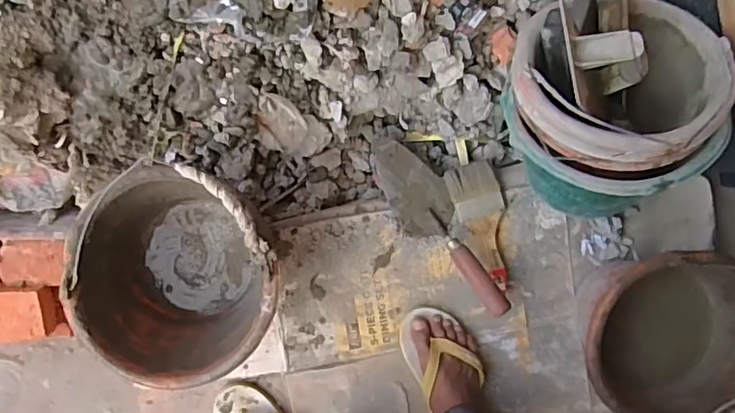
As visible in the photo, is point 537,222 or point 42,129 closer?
point 42,129

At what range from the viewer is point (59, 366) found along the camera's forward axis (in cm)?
98.3

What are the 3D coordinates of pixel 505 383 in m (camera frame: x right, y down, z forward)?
(0.219, 0.279, 0.897)

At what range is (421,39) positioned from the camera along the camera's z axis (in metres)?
0.713

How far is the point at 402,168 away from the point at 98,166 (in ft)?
1.387

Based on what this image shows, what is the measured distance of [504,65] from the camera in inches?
31.90

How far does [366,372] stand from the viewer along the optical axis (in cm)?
86.5

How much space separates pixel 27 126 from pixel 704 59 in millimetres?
831

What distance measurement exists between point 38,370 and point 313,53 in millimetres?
742

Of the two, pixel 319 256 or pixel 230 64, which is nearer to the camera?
pixel 230 64

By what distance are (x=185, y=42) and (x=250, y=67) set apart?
0.083 m

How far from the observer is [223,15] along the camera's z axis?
66.0 cm

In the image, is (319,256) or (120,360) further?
(319,256)

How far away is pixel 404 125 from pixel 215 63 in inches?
11.28

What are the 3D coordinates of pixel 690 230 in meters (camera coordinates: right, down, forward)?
(0.489, 0.037, 0.861)

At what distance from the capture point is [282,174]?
2.733 ft

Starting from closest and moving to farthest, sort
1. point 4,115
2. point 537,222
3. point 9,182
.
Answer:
1. point 4,115
2. point 9,182
3. point 537,222

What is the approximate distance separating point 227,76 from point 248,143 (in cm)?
10.0

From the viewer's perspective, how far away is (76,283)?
649mm

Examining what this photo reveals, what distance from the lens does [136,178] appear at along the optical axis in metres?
0.650

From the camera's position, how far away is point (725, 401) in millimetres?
767

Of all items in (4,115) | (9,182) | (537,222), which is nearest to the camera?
(4,115)

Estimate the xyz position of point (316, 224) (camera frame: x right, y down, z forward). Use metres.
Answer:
(-0.076, 0.027, 0.839)
